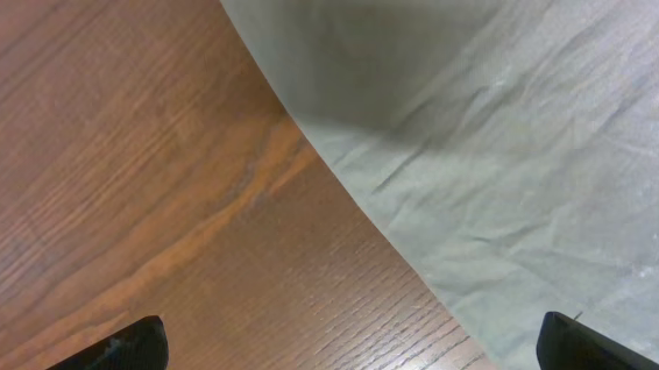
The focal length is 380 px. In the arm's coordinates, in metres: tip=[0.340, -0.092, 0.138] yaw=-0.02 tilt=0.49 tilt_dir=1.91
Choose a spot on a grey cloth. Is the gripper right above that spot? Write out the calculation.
Grey cloth: at (511, 120)
Spot straight below the gripper: (392, 269)
Gap right in the image ≈ 0.067 m
Gap up in the image ≈ 0.087 m
Image right, in the arm's axes = (cos(yaw), sin(yaw)) = (cos(-0.02), sin(-0.02)) = (1.000, -0.020)
Image up, in the arm's axes = (-sin(yaw), cos(yaw)) = (0.020, 1.000)
Move = gap right · image right + gap up · image up = 0.067 · (1.000, -0.020) + 0.087 · (0.020, 1.000) = (0.069, 0.086) m
Target = tip + move = (0.340, -0.092) + (0.069, 0.086) = (0.409, -0.006) m
Distance to move = √(0.069² + 0.086²) = 0.110 m
Lined up (within 0.02 m)? 0.110 ≥ 0.02, so no
